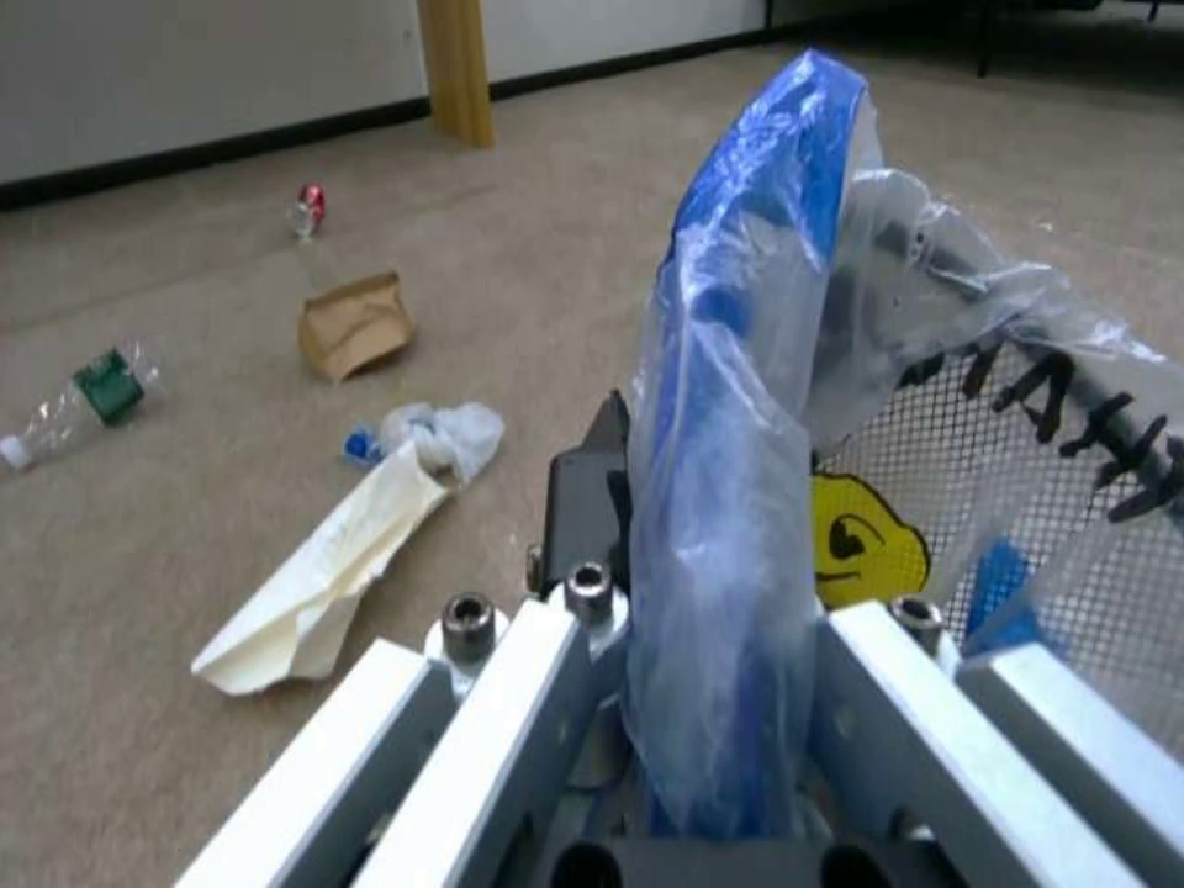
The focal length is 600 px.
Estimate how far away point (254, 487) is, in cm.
69.1
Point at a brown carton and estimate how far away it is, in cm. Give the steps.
Location: (354, 323)
Edge pixels: (300, 350), (406, 306)
Apparent size = sqrt((406 - 300)**2 + (350 - 306)**2) = 115 px
True size ~ 15.6 cm
Depth = focal length * true size / apparent size = 600 * 15.6 / 115 = 81.4 cm
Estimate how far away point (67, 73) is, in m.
1.502
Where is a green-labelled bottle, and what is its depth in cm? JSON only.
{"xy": [86, 402], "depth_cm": 77.5}
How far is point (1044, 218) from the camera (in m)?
1.124
